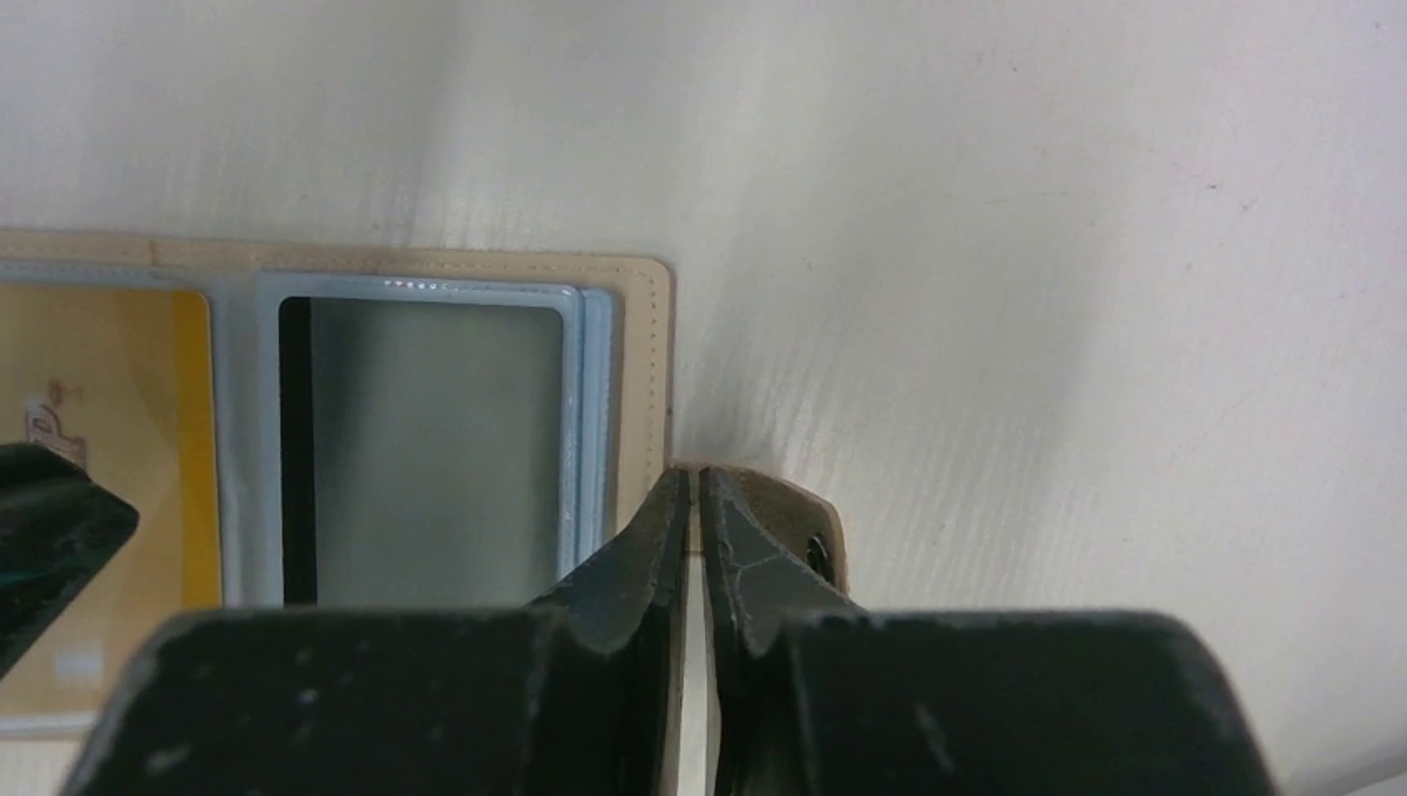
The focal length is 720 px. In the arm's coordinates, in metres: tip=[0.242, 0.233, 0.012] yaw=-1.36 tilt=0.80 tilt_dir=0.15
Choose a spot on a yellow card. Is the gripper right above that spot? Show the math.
Yellow card: at (105, 347)
Where the gripper would land: (691, 477)
Error right in the picture ≈ -0.115 m
Error up in the picture ≈ 0.028 m
Picture right, in the arm's axes = (cos(yaw), sin(yaw)) = (cos(-1.36), sin(-1.36)) = (0.209, -0.978)
Picture up, in the arm's axes = (-sin(yaw), cos(yaw)) = (0.978, 0.209)
Move = error right * picture right + error up * picture up = -0.115 * (0.209, -0.978) + 0.028 * (0.978, 0.209) = (0.003, 0.118) m
New position = tip + move = (0.242, 0.233) + (0.003, 0.118) = (0.245, 0.351) m
Distance to move = sqrt(0.003^2 + 0.118^2) = 0.118 m
Lined up (within 0.02 m)? 0.118 >= 0.02, so no
